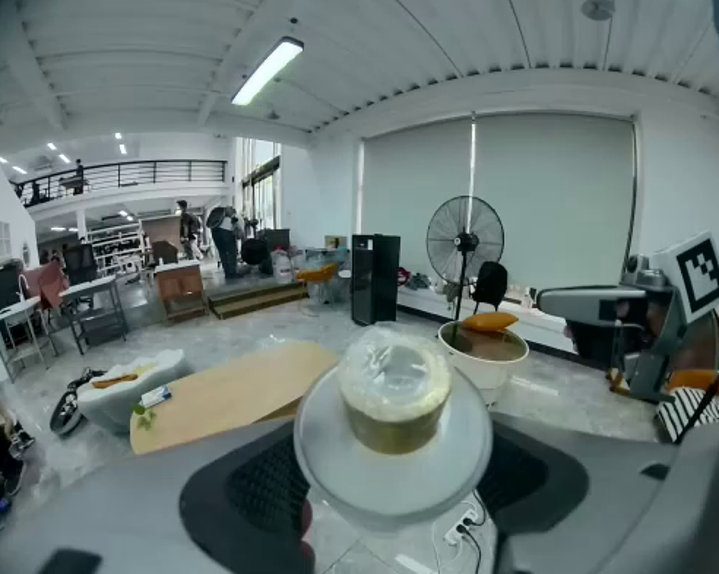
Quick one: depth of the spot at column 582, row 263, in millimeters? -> ~1635 millimeters.
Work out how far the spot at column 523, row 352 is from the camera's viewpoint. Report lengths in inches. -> ~44.1 inches.
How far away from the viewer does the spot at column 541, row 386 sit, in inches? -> ~55.7 inches.
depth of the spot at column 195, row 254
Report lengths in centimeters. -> ~450.1 centimeters.
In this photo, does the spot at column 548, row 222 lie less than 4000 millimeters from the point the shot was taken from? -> Yes.
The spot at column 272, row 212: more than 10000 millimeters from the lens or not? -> No.
